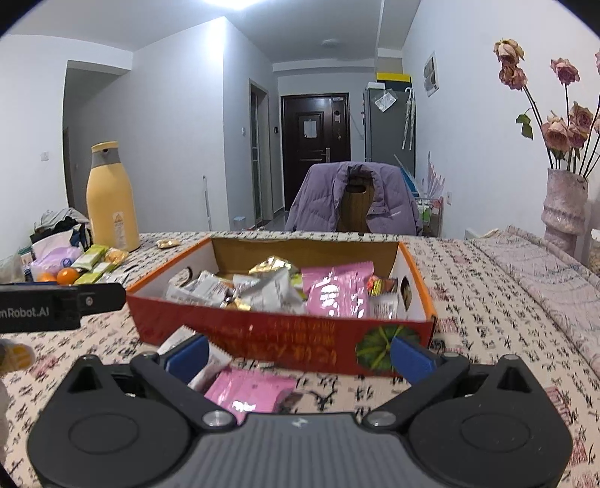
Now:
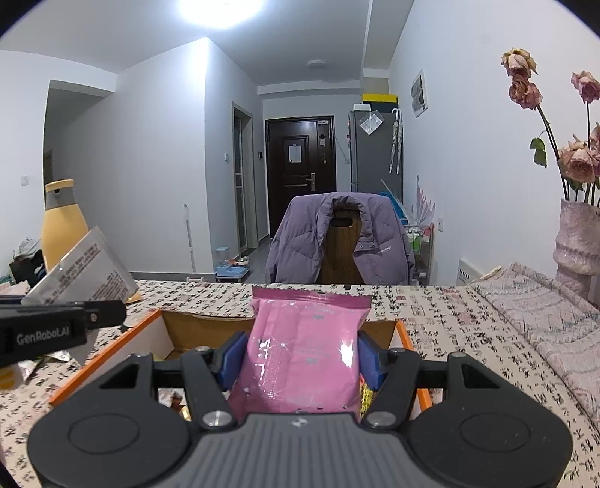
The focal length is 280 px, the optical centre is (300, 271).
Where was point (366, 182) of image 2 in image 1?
[379, 157]
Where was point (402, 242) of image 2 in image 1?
[411, 208]
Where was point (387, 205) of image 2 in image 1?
[398, 174]
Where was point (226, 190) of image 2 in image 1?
[243, 162]
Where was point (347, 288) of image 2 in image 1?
[361, 235]
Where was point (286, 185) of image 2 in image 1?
[301, 159]
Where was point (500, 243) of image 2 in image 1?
[501, 213]
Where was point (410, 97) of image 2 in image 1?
[422, 77]
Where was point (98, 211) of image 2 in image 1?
hidden
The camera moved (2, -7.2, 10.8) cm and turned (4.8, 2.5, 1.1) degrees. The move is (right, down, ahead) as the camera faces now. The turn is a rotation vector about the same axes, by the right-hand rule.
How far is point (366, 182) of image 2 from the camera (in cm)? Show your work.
Same point in image 1: (379, 157)
Lens distortion: too large to triangulate
Estimated depth ≈ 284.3 cm
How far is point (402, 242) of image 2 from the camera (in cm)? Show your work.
Same point in image 1: (411, 208)
Lens distortion: too large to triangulate
Estimated depth ≈ 111.1 cm
